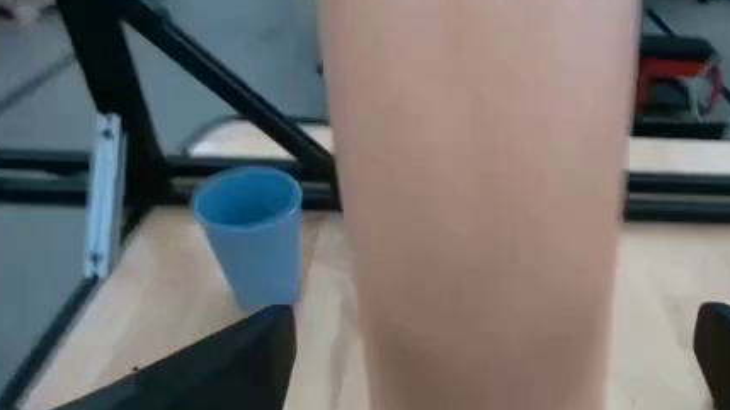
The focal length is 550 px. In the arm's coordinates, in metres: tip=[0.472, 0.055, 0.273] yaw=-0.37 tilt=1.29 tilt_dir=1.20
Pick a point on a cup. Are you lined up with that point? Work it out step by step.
Cup: pixel (473, 179)
Going straight down, the gripper lands at: (493, 334)
Error right in the image: about -0.005 m
Error up in the image: about 0.011 m
Image right, in the arm's axes = (cos(yaw), sin(yaw)) = (cos(-0.37), sin(-0.37)) = (0.932, -0.362)
Image up, in the arm's axes = (-sin(yaw), cos(yaw)) = (0.362, 0.932)
Move = error right * image right + error up * image up = -0.005 * (0.932, -0.362) + 0.011 * (0.362, 0.932) = (-0.001, 0.012) m
New position = tip + move = (0.472, 0.055) + (-0.001, 0.012) = (0.471, 0.067) m
Length of the move = sqrt((-0.001)^2 + 0.012^2) = 0.012 m
Lined up (within 0.02 m)? 0.012 < 0.02, so yes
